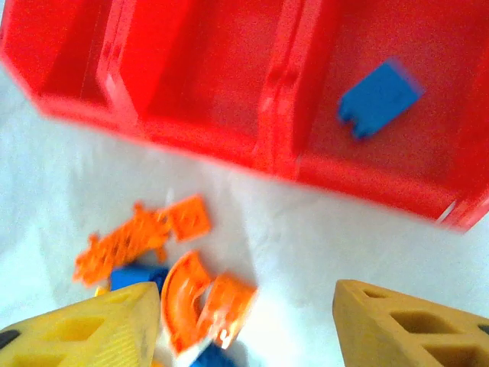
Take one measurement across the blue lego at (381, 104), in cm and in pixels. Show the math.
Actual size ~ 3.1 cm
Opposite edges: (362, 80), (392, 118)
Size in the image = sqrt((392 - 362)**2 + (118 - 80)**2) = 48 px
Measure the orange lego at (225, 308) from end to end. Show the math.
Actual size ~ 5.0 cm
Opposite edges: (213, 339), (238, 279)
Size in the image = sqrt((238 - 213)**2 + (339 - 279)**2) = 65 px
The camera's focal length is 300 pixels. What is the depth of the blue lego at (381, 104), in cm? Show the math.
Depth = focal length * actual size / size in the image = 300 * 3.1 / 48 = 19.4 cm
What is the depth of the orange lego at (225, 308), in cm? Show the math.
Depth = focal length * actual size / size in the image = 300 * 5.0 / 65 = 23.1 cm
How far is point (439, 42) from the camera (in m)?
0.206
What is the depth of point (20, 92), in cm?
34.8
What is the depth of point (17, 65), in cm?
25.3
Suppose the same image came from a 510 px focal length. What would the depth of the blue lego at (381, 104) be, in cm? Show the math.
Depth = focal length * actual size / size in the image = 510 * 3.1 / 48 = 32.9 cm
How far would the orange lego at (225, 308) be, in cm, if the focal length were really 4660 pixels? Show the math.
Depth = focal length * actual size / size in the image = 4660 * 5.0 / 65 = 358.5 cm
